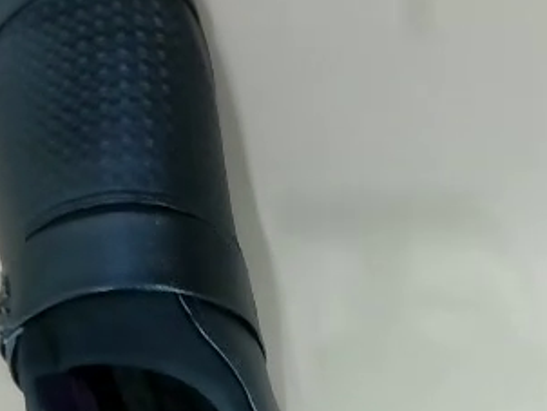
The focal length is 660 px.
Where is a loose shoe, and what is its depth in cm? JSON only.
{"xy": [120, 241], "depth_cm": 15.9}
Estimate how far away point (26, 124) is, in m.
0.178
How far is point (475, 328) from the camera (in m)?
0.263
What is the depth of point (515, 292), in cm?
25.9
